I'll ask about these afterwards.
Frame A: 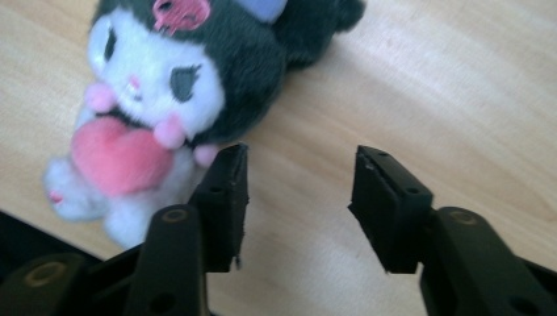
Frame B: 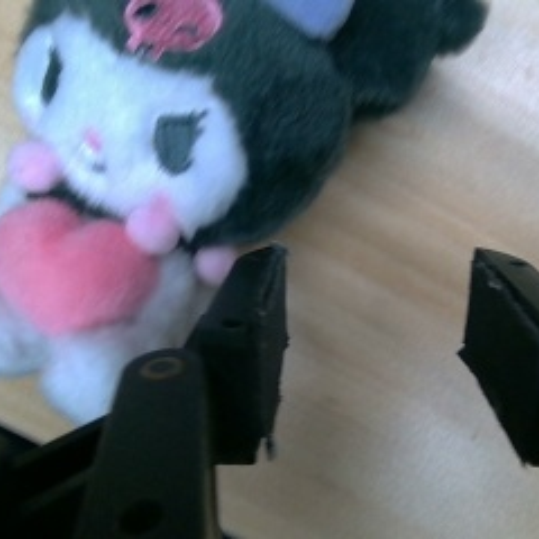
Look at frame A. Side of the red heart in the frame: left.
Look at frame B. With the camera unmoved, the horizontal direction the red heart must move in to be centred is right.
